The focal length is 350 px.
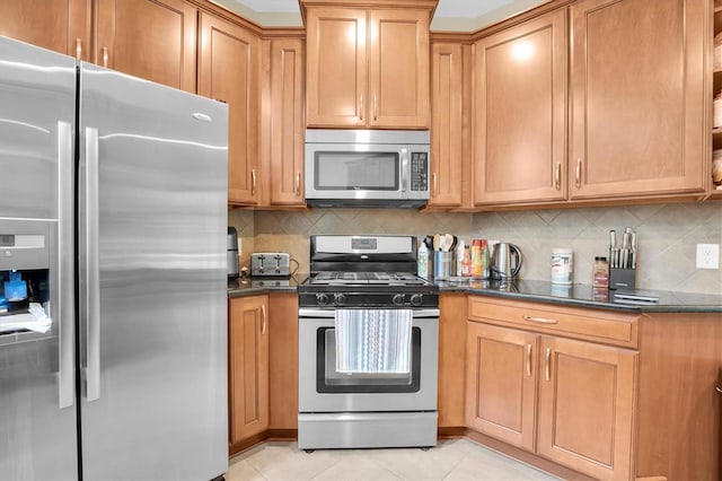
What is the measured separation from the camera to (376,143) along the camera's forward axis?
2.12 metres

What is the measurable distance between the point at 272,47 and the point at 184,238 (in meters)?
1.39

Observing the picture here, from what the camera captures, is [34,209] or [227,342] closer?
[34,209]

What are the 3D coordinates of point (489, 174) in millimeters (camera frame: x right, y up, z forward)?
(786, 405, 2164)

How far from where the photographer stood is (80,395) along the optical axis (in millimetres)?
1216

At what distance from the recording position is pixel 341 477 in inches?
68.1

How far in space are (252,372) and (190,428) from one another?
1.33 feet

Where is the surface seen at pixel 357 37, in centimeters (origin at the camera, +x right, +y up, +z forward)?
(-2, 120, 210)

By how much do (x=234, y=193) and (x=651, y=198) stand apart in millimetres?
2145

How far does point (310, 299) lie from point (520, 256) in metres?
1.39

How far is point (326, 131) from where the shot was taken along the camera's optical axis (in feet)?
6.96

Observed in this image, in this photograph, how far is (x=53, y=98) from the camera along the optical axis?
1.13 m

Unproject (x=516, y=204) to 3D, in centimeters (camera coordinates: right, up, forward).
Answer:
(91, 21, 208)

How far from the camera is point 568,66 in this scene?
1.87 meters

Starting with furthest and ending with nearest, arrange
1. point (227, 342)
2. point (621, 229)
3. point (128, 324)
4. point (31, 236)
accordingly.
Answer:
point (621, 229) > point (227, 342) > point (128, 324) > point (31, 236)

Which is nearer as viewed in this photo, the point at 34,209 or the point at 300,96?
the point at 34,209

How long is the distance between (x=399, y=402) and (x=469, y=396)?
1.33 ft

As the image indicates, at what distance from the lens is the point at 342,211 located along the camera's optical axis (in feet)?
8.26

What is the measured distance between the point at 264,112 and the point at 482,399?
6.88 feet

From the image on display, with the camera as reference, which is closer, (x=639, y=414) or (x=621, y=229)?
(x=639, y=414)

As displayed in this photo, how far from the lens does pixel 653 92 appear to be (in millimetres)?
1632

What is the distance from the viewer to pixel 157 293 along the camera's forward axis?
1387mm

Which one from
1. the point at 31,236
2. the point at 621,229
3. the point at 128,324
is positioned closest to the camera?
the point at 31,236
